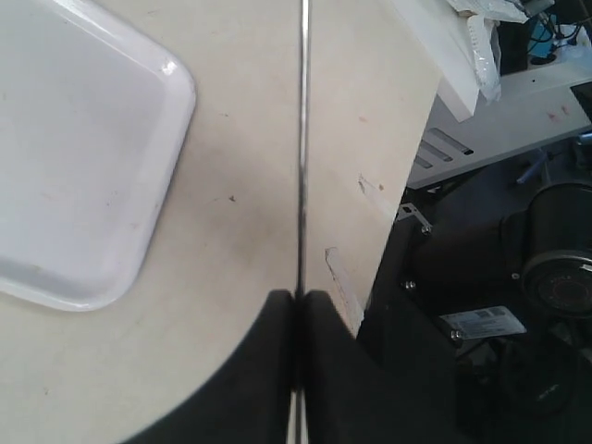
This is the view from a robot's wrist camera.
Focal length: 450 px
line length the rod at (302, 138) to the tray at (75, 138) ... 19.4 centimetres
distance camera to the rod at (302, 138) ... 41.1 centimetres
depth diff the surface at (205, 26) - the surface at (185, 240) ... 8.8 centimetres
